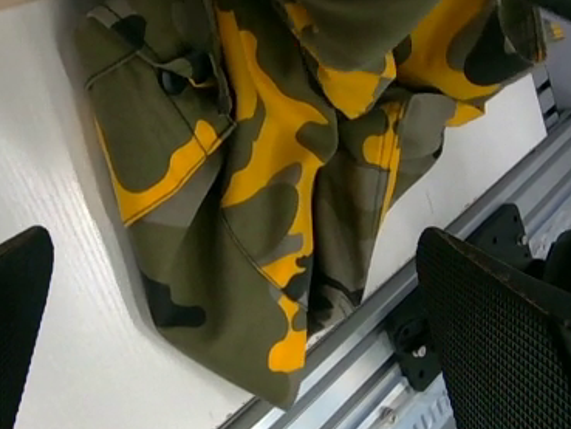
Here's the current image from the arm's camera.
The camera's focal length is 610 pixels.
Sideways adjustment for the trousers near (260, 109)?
Right: 12 millimetres.
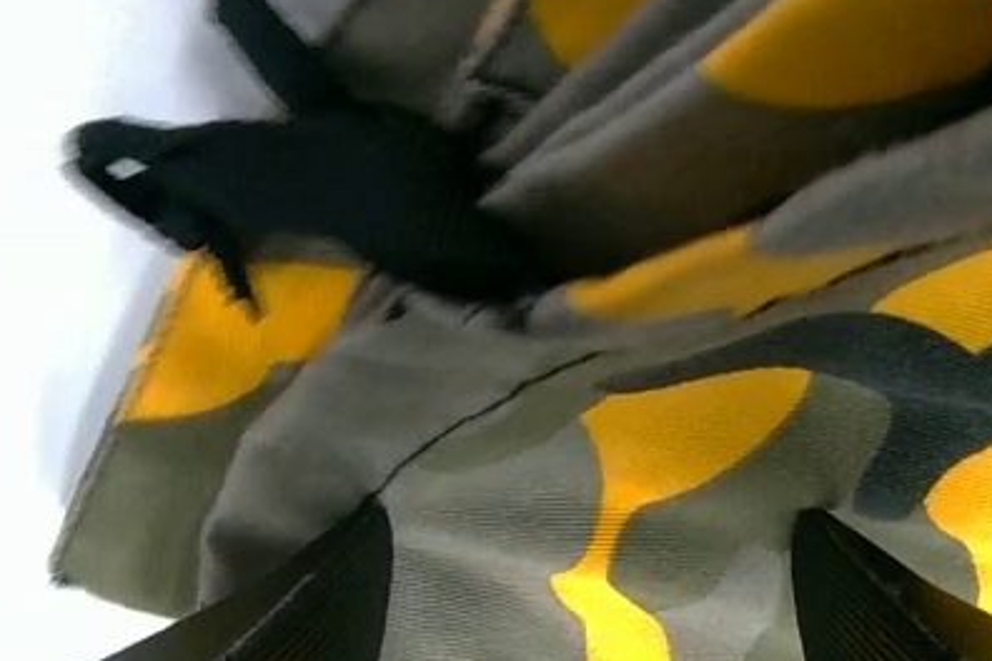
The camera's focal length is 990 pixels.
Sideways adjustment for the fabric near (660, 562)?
Right: 11 millimetres.
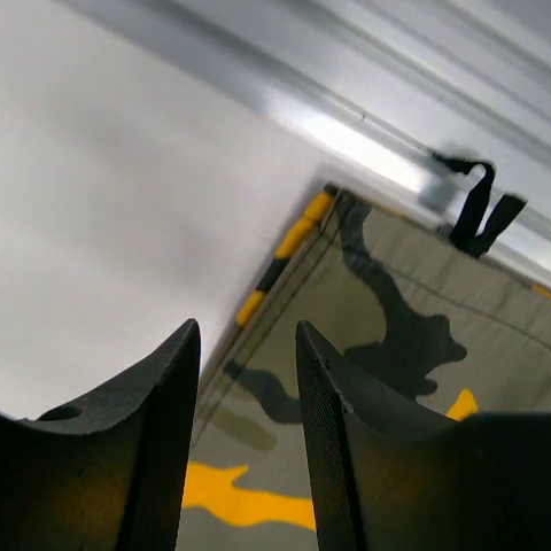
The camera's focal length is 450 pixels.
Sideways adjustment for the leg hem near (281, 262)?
Right: 16 millimetres.
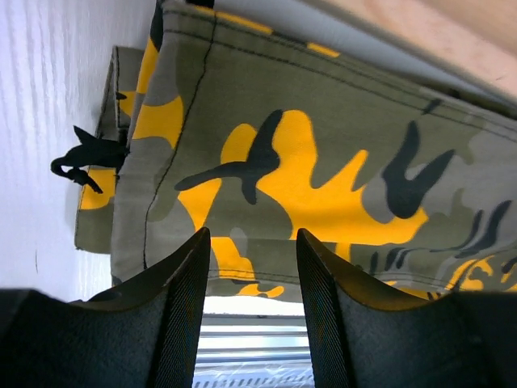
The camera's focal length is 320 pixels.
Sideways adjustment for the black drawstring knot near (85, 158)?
Left: 95 millimetres.
